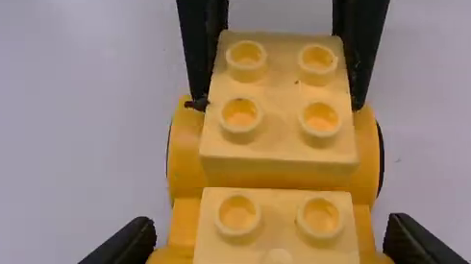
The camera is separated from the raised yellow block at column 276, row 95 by 0.084 m.
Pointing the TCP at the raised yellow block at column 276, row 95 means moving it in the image up.
